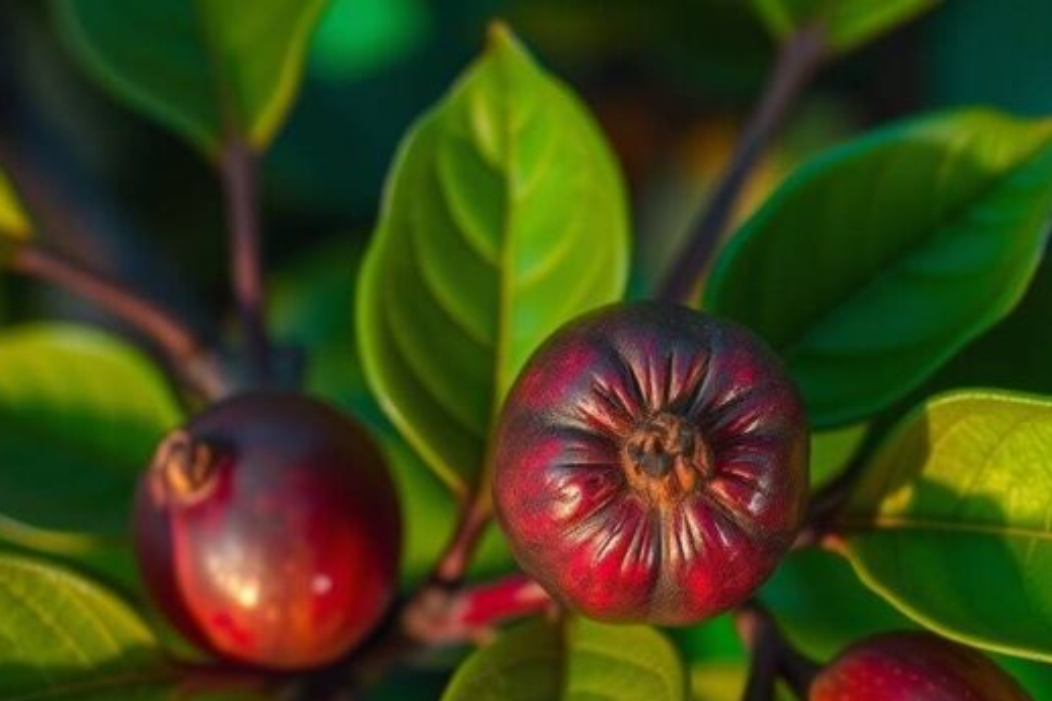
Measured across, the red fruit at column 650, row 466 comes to 0.035 m.
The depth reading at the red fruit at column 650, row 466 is 0.275 m.
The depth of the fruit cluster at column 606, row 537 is 0.281 m.
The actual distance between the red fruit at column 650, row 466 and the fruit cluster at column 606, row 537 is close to 0.011 m.
